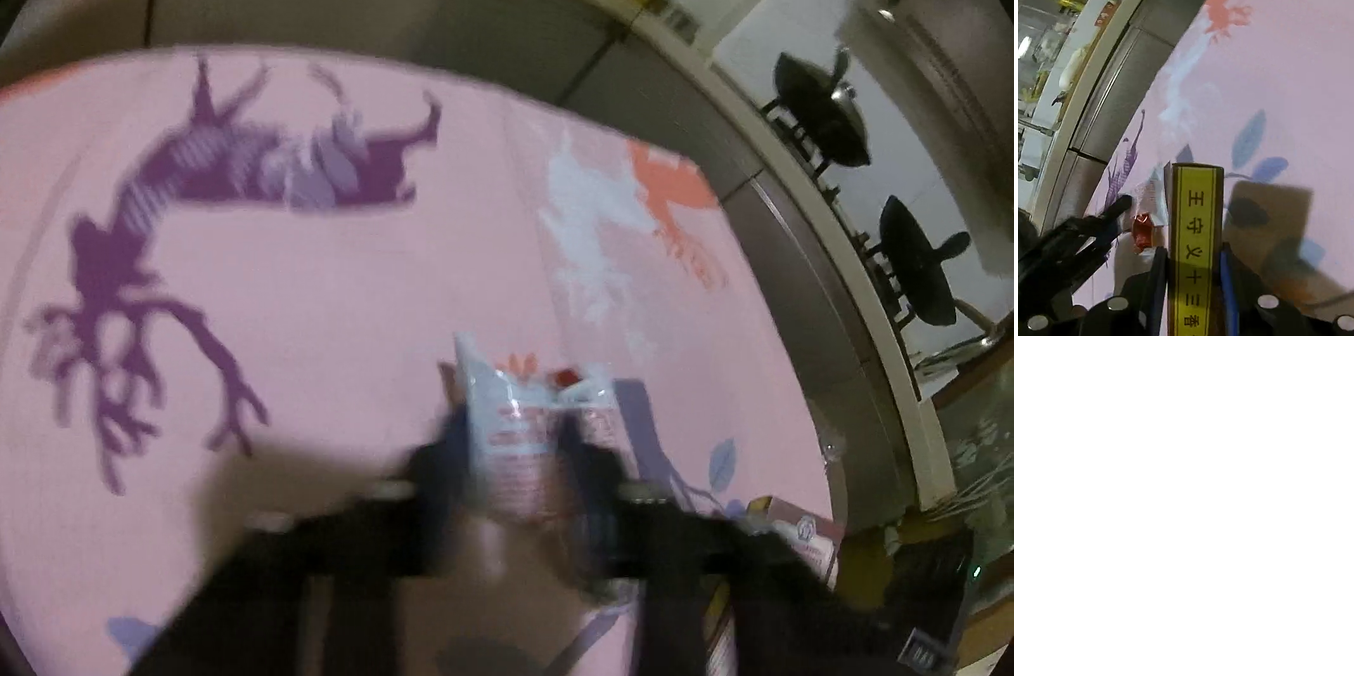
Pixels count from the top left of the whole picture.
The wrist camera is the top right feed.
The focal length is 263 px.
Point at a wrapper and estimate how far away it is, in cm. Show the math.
Position in the image: (1144, 228)
Edge pixels: (1140, 251), (1145, 213)
Size in pixels = √((1145 − 1140)² + (251 − 213)²) = 38 px
Actual size ≈ 3.9 cm
Depth = focal length × actual size ÷ size in pixels = 263 × 3.9 ÷ 38 = 27.0 cm
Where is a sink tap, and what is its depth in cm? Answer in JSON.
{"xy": [1037, 127], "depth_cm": 95.0}
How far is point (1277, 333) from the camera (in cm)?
6.1
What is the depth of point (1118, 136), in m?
0.710
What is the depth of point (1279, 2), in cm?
18.8
